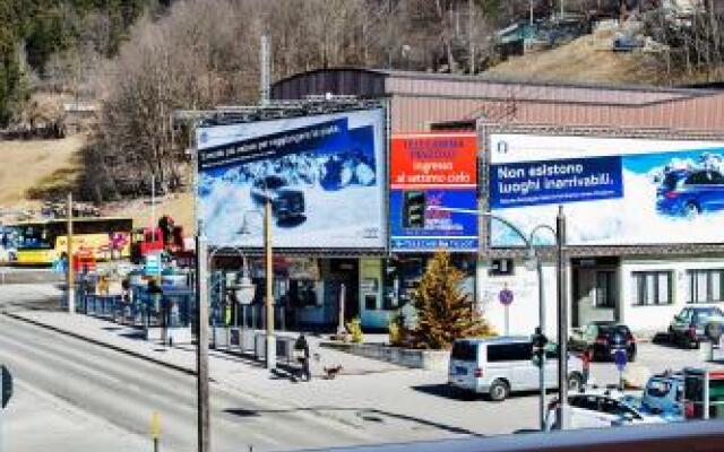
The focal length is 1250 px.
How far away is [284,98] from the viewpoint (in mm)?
66188

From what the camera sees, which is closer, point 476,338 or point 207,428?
point 207,428

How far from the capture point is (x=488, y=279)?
4894cm

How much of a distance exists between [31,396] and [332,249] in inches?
715

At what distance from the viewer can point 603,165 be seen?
5078cm

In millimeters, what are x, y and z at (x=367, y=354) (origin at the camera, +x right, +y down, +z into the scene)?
(179, 4506, 44031)

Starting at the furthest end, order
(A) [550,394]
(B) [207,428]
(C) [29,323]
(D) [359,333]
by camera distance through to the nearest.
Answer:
(C) [29,323] > (D) [359,333] > (A) [550,394] > (B) [207,428]

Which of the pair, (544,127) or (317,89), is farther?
(317,89)

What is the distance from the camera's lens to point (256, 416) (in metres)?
33.6

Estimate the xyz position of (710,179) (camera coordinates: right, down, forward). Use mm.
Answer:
(14943, -2010, 53719)

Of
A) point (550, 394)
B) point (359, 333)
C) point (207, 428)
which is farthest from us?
point (359, 333)

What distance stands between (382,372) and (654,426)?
1516 inches

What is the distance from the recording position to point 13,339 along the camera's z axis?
50.0 meters

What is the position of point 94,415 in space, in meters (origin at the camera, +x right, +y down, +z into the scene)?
(-7.23, 5.12, 33.91)

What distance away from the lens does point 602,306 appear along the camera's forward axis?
51.7 meters

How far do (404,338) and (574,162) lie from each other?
38.3ft

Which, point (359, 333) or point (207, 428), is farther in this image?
point (359, 333)

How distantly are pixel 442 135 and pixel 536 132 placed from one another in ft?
12.7

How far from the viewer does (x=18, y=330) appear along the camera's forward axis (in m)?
53.2

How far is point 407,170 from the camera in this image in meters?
49.5

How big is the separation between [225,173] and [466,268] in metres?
14.6

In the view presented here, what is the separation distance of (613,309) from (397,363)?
12813 mm

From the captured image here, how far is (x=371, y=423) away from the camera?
32312 millimetres
